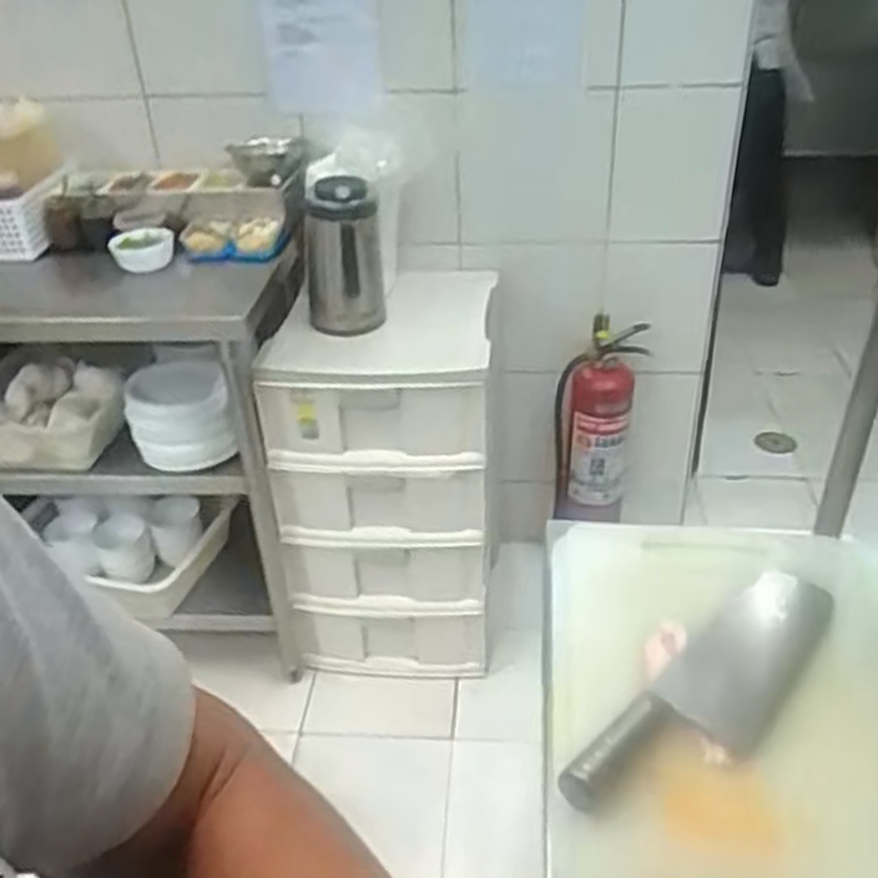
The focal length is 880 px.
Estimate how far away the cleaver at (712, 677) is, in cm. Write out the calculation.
Edges: (809, 581), (585, 812)
True size ≈ 24.9 cm
Size in pixels = √((809 − 585)² + (812 − 581)²) = 322 px
Distance = focal length × true size / size in pixels = 880 × 24.9 / 322 = 68.0 cm
